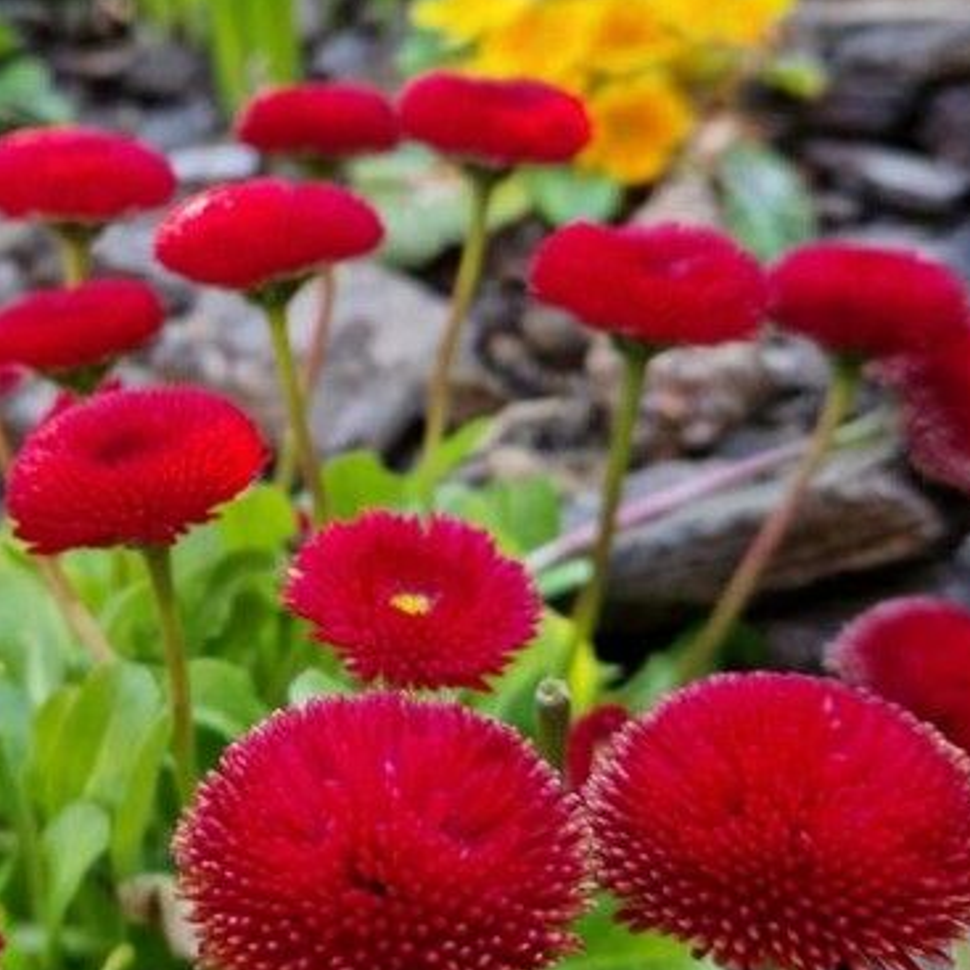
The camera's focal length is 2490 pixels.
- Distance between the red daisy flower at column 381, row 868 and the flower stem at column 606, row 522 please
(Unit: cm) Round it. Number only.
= 12
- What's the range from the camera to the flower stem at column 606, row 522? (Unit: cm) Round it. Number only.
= 37
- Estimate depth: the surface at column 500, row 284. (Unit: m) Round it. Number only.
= 0.56
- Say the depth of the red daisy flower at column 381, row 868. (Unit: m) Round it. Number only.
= 0.26
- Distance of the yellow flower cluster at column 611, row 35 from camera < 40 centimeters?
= No
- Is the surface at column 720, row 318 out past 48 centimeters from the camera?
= No
